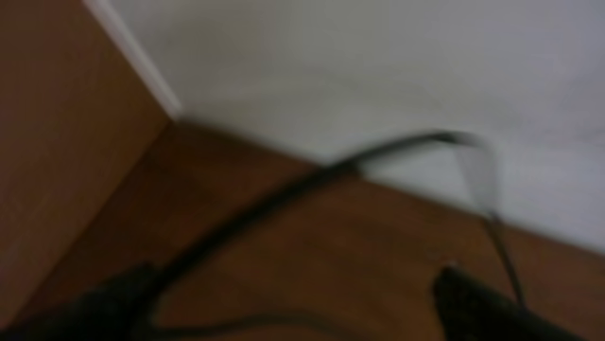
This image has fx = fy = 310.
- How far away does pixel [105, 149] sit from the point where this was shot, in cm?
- 33.9 cm
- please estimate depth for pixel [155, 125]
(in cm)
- 39.9 cm
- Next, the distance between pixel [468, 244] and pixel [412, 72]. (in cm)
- 19.0 cm
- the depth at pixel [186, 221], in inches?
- 13.8 in
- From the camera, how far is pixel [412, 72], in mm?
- 211 mm
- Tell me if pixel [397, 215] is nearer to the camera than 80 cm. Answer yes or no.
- yes
